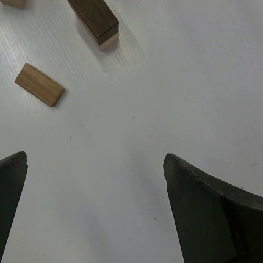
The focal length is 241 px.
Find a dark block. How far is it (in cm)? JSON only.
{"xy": [92, 11], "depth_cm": 25.6}
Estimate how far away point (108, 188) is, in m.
0.333
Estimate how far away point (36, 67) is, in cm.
32.3
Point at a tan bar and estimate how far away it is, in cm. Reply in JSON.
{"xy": [39, 85], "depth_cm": 31.0}
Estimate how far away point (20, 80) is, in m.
0.311
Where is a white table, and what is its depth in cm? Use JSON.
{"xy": [196, 75], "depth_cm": 31.2}
